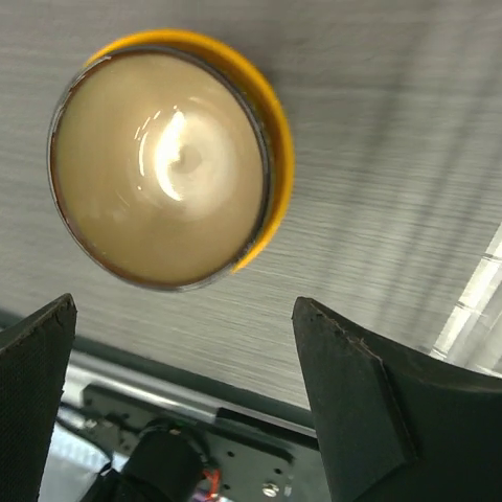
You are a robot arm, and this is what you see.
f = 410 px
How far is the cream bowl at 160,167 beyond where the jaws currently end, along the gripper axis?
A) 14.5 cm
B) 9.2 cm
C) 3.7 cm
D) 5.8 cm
B
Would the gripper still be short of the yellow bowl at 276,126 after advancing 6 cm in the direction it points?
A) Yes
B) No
A
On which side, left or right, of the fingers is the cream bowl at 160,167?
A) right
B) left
B
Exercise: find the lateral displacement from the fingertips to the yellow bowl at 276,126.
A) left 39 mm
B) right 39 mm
B
